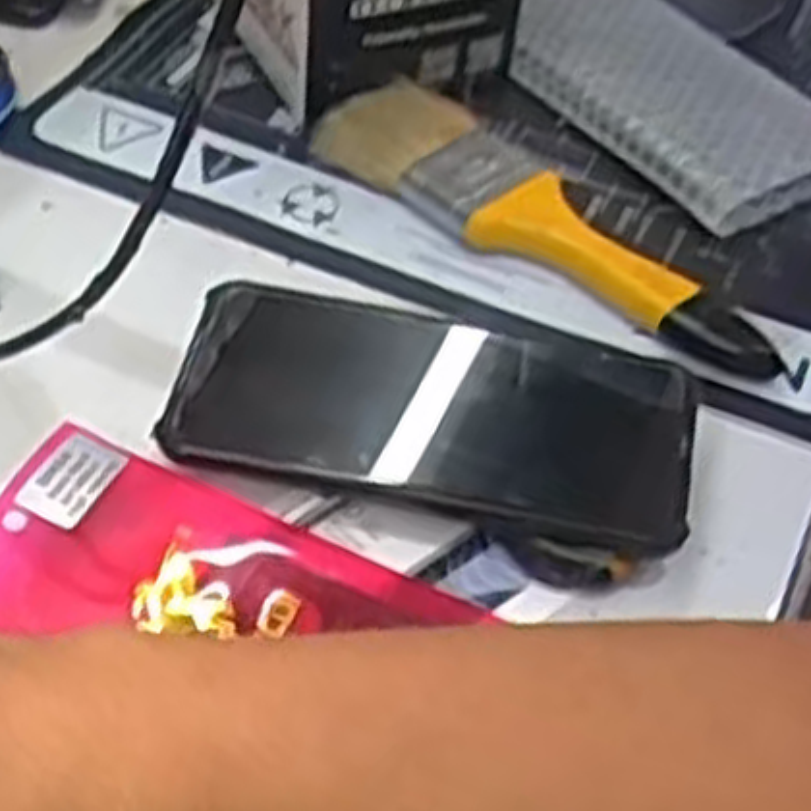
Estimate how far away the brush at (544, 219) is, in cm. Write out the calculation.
Opposite edges: (334, 106), (786, 365)
Actual span across the view ≈ 19.9 cm
Span in pixels = √((786 − 334)² + (365 − 106)²) = 521 px
Focal length ≈ 1420 px
Distance = focal length × actual span / span in pixels = 1420 × 19.9 / 521 = 54.2 cm
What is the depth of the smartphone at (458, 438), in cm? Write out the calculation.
Opposite edges: (180, 366), (691, 469)
Actual span across the view ≈ 16.8 cm
Span in pixels = √((691 − 180)² + (469 − 366)²) = 521 px
Distance = focal length × actual span / span in pixels = 1420 × 16.8 / 521 = 45.8 cm
